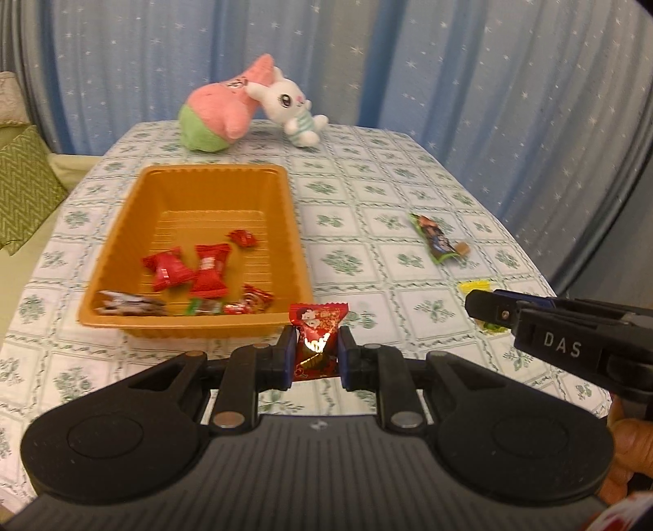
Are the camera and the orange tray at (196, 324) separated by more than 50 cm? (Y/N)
N.
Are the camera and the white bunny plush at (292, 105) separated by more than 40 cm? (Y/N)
Y.
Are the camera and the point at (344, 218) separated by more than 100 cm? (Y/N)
N.
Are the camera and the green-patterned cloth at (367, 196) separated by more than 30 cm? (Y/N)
Y.
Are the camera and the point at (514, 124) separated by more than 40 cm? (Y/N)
Y.
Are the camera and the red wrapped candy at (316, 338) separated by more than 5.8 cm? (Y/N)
Y.
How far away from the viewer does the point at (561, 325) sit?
10.7 cm.
